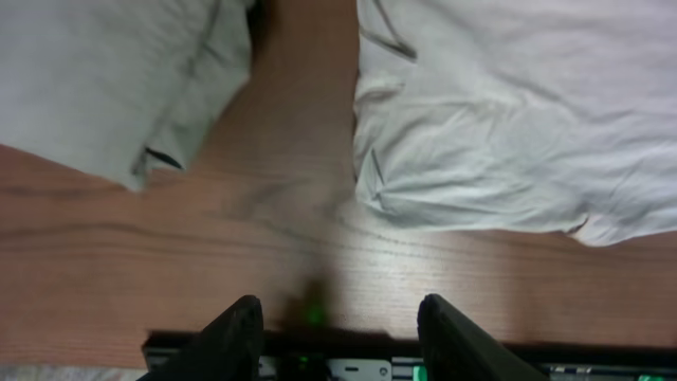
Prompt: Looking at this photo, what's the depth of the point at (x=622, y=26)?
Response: 27 centimetres.

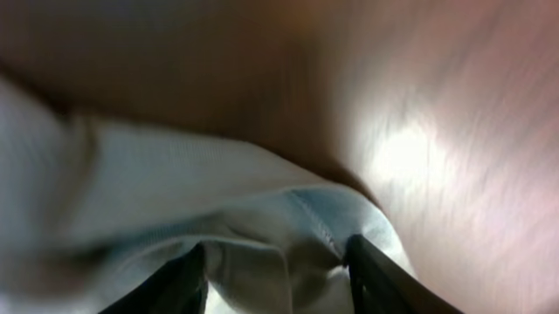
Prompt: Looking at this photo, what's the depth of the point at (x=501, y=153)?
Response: 8 centimetres.

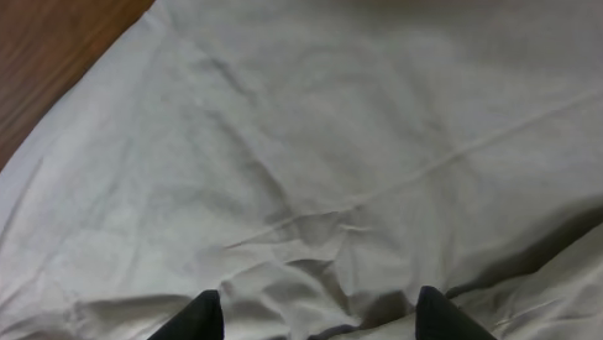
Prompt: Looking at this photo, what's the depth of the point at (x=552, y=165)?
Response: 16 centimetres.

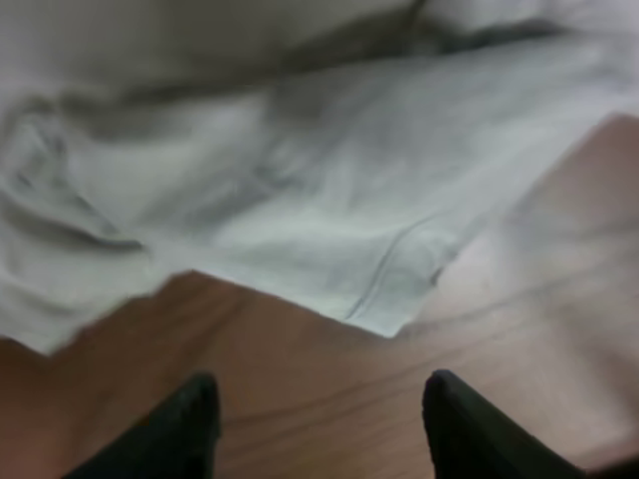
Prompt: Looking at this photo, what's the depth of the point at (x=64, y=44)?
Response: 15 centimetres.

